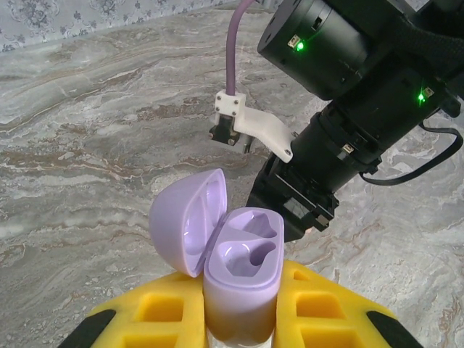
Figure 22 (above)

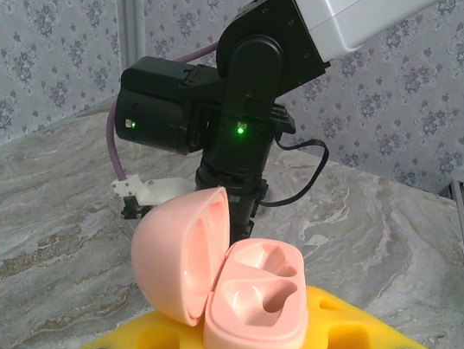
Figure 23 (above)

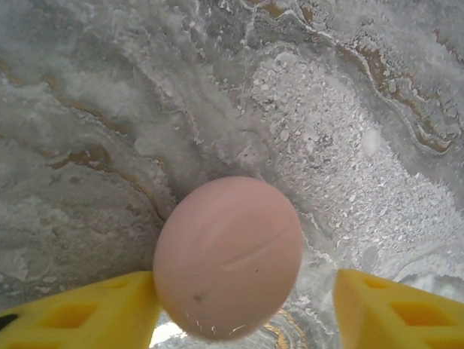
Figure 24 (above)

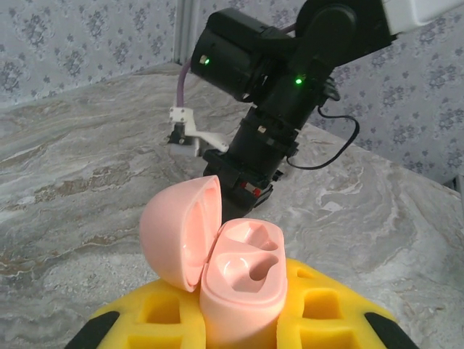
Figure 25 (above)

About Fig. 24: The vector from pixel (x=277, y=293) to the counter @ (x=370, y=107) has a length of 9.2 cm.
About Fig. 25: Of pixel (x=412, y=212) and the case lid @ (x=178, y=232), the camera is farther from pixel (x=412, y=212).
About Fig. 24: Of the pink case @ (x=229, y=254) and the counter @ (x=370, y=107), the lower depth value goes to the pink case.
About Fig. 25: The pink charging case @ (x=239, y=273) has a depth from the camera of 7.5 cm.
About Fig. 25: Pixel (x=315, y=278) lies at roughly 7.6 cm from the camera.
